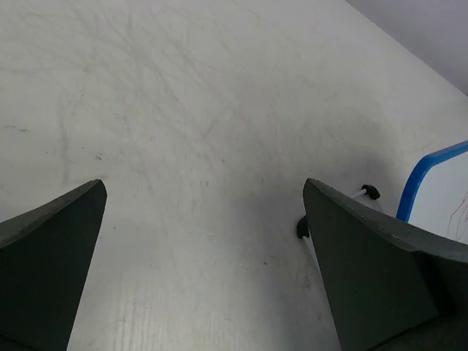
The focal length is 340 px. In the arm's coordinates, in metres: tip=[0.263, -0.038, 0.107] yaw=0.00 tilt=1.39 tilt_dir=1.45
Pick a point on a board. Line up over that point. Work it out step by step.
Board: at (441, 203)
Spot straight below the gripper: (125, 233)
Error right in the picture ≈ 0.159 m
Error up in the picture ≈ 0.012 m
Picture right, in the arm's axes = (cos(yaw), sin(yaw)) = (cos(0.00), sin(0.00)) = (1.000, 0.000)
Picture up, in the arm's axes = (-sin(yaw), cos(yaw)) = (0.000, 1.000)
Move = error right * picture right + error up * picture up = 0.159 * (1.000, 0.000) + 0.012 * (0.000, 1.000) = (0.159, 0.012) m
Goal = tip + move = (0.263, -0.038) + (0.159, 0.012) = (0.422, -0.026) m
Distance to move = sqrt(0.159^2 + 0.012^2) = 0.159 m
Lined up before the move (within 0.02 m)? 0.159 >= 0.02, so no
